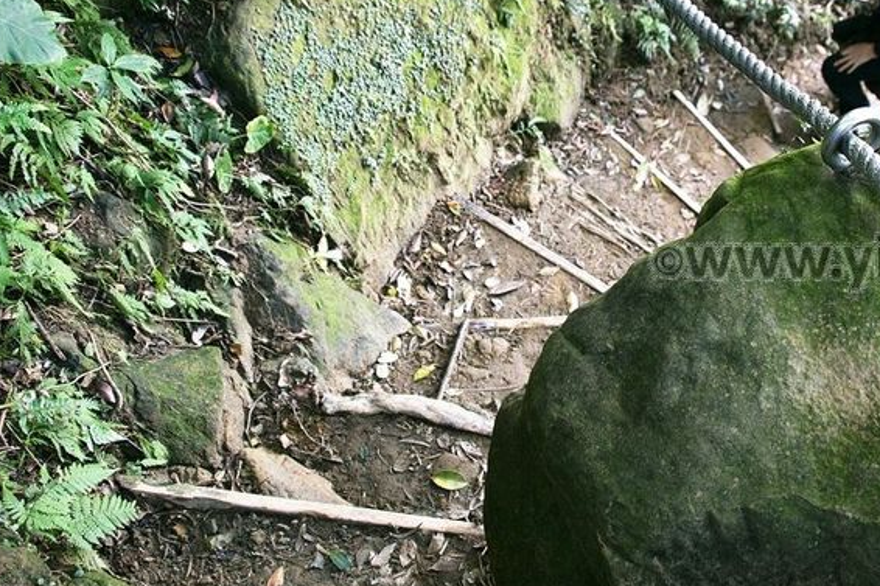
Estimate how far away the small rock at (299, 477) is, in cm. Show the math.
Opposite edges: (249, 469), (348, 503)
Physical span ≈ 34.4 cm
Span in pixels = √((348 - 249)² + (503 - 469)²) = 105 px
Focal length ≈ 980 px
Depth = focal length · physical span / span in pixels = 980 · 34.4 / 105 = 321.1 cm
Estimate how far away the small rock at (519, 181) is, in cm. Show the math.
Opposite edges: (525, 157), (525, 211)
Physical span ≈ 26.2 cm
Span in pixels = 211 - 157 = 54 px
Depth = focal length · physical span / span in pixels = 980 · 26.2 / 54 = 475.5 cm
